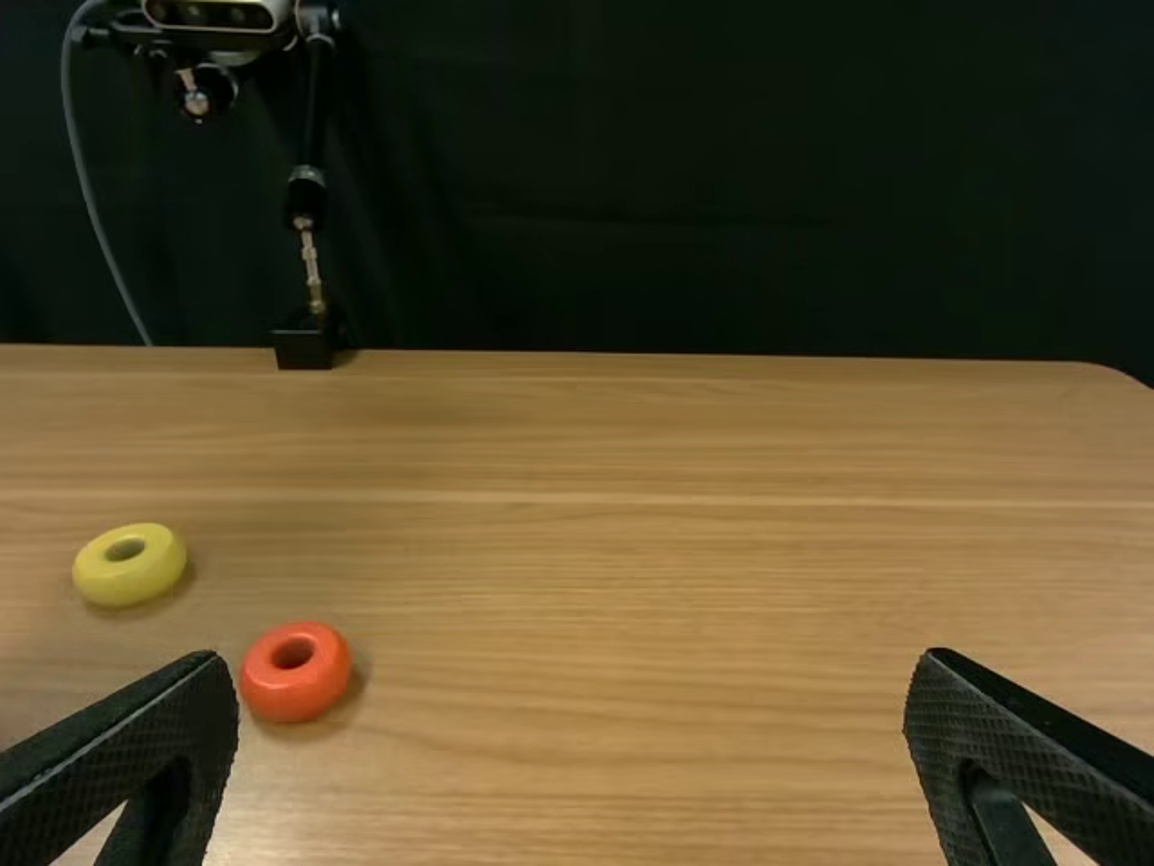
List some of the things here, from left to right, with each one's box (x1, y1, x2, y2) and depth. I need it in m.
- yellow ring: [72, 523, 188, 606], 0.335 m
- red ring: [240, 622, 352, 722], 0.277 m

